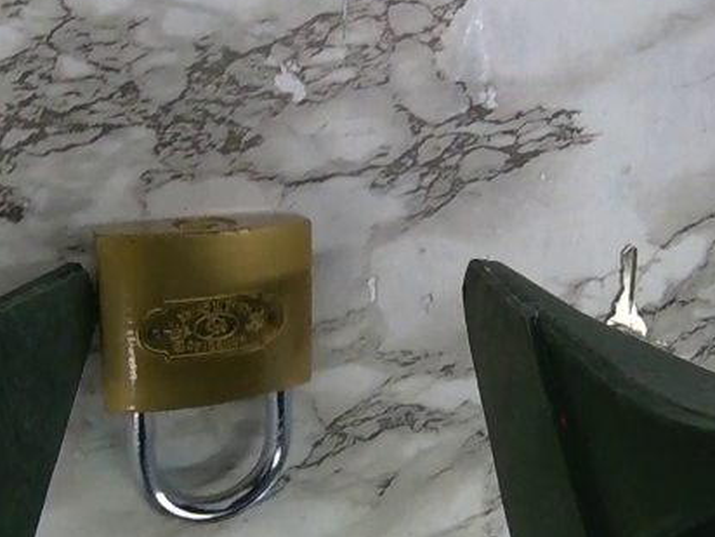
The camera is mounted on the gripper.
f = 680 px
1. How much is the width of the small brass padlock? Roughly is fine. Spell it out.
forty-five millimetres
